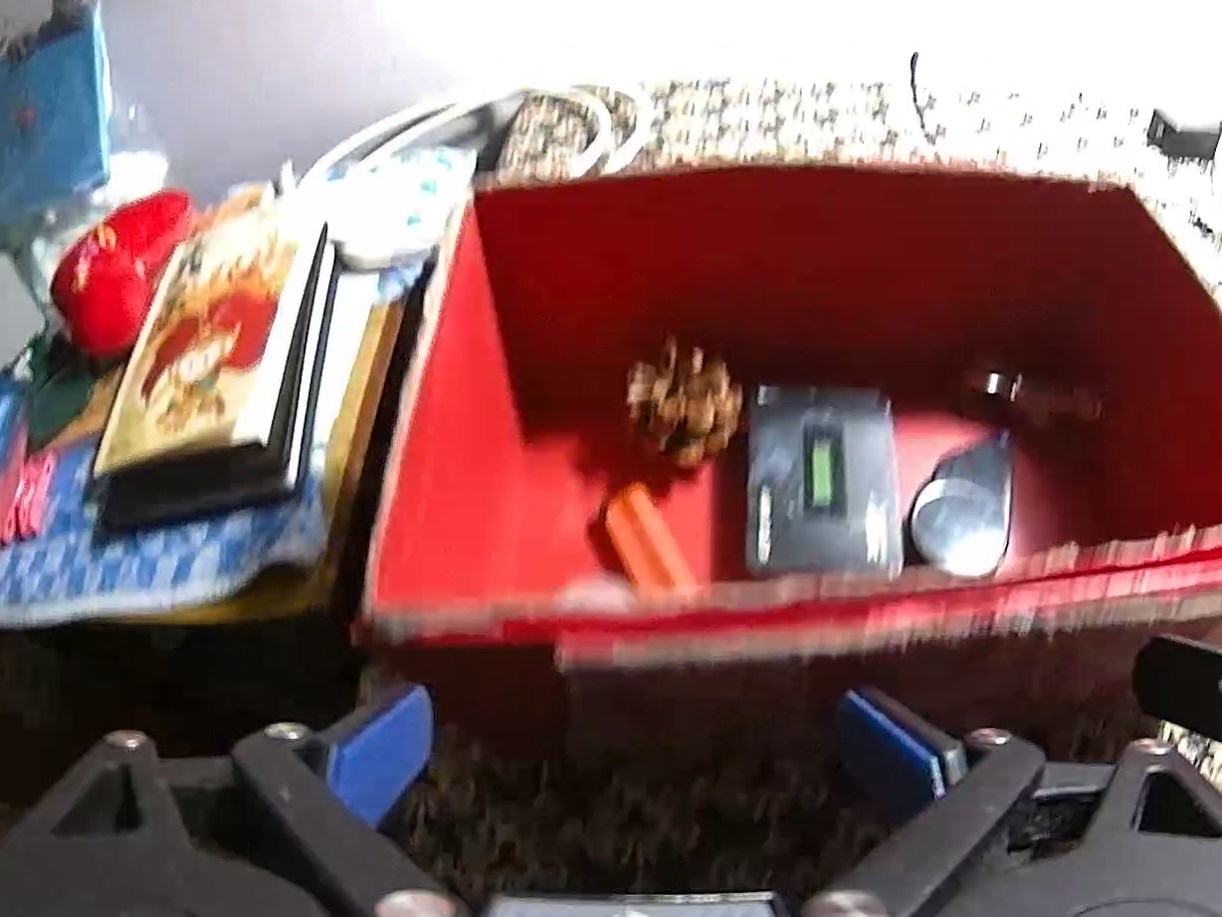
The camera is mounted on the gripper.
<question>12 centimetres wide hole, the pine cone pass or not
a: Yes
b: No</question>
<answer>a</answer>
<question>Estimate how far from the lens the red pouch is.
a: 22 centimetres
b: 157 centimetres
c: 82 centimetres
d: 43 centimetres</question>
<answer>d</answer>
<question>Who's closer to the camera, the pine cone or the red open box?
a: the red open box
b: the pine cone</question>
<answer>a</answer>
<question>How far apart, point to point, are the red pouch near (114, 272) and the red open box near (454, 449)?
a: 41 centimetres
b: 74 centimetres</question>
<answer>a</answer>
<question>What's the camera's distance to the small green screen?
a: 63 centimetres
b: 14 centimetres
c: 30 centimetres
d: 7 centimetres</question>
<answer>c</answer>
